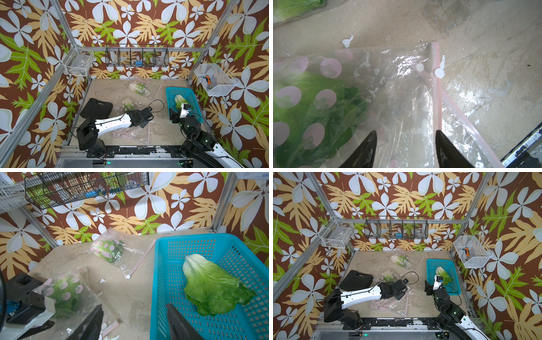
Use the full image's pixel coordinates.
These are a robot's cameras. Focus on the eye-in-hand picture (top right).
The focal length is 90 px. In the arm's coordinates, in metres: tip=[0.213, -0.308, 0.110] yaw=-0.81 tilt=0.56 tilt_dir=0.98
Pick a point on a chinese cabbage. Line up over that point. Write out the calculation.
Chinese cabbage: pixel (309, 104)
Where the gripper would land: (413, 112)
Gap right in the image ~ -0.126 m
Gap up in the image ~ 0.027 m
Image right, in the arm's axes = (cos(yaw), sin(yaw)) = (cos(-0.81), sin(-0.81)) = (0.689, -0.724)
Image up, in the arm's axes = (-sin(yaw), cos(yaw)) = (0.724, 0.689)
Move = gap right * image right + gap up * image up = -0.126 * (0.689, -0.724) + 0.027 * (0.724, 0.689) = (-0.067, 0.110) m
New position = tip + move = (0.213, -0.308) + (-0.067, 0.110) = (0.146, -0.198) m
Length of the move = sqrt((-0.067)**2 + 0.110**2) = 0.129 m
Lined up to begin with (within 0.02 m)? 0.129 >= 0.02, so no
